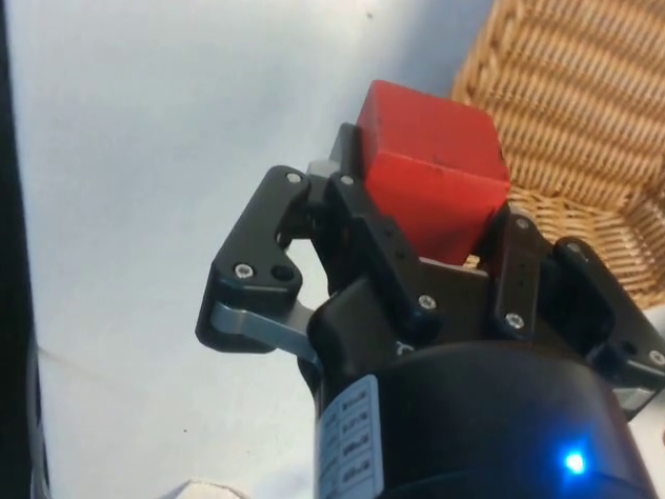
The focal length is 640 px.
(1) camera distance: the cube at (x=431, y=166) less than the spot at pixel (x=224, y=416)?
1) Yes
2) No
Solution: 1
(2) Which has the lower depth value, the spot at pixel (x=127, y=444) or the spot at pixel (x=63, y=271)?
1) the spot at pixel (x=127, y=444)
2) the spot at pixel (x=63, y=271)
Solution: 2
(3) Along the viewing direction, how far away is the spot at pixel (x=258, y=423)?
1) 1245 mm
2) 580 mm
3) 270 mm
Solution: 2
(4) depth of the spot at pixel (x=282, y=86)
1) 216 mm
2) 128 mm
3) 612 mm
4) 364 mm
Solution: 4
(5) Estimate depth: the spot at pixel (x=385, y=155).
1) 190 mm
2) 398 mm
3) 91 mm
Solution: 1
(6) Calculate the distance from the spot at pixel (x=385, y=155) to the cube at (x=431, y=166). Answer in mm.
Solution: 14 mm
